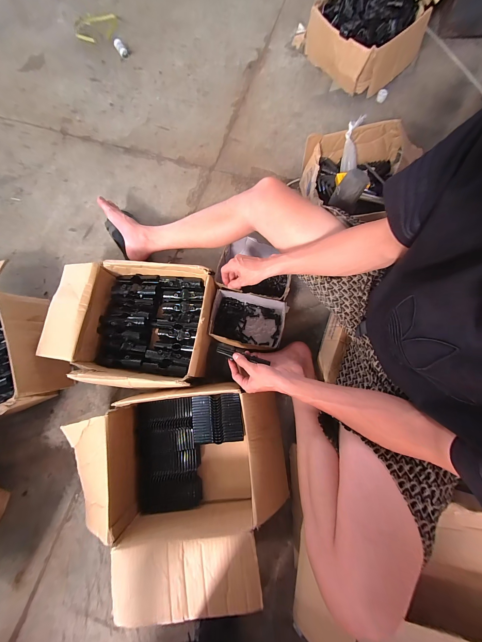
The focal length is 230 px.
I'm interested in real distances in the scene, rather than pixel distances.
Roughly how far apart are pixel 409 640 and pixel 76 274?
0.97 metres

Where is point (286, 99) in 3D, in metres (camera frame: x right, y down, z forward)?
(0.175, -0.853, 0.896)

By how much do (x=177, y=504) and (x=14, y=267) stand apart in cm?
91.4

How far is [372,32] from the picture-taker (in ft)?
2.59

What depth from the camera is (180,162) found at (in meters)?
0.86

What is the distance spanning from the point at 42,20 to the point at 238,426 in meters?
1.85

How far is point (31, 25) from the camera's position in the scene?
1.02 meters

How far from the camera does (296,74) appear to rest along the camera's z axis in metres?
0.92

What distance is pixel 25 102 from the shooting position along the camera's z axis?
36.77 inches

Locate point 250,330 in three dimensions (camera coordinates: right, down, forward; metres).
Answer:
(0.028, 0.028, 0.710)

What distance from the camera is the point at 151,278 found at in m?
0.69

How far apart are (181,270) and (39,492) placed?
72.0cm

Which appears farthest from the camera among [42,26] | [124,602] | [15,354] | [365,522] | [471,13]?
[42,26]

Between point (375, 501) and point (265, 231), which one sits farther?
point (265, 231)

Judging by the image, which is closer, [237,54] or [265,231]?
[265,231]

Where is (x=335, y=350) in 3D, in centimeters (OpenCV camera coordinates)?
(23.1, 7.3, 56.8)

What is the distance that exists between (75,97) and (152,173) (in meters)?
0.51

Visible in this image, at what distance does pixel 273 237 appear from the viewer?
55.8 centimetres

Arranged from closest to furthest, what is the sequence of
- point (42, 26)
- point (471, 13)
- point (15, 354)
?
point (15, 354), point (471, 13), point (42, 26)

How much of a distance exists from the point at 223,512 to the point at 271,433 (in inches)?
8.03

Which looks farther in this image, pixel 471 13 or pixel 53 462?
pixel 471 13

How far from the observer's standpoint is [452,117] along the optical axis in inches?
34.01

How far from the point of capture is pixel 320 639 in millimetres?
410
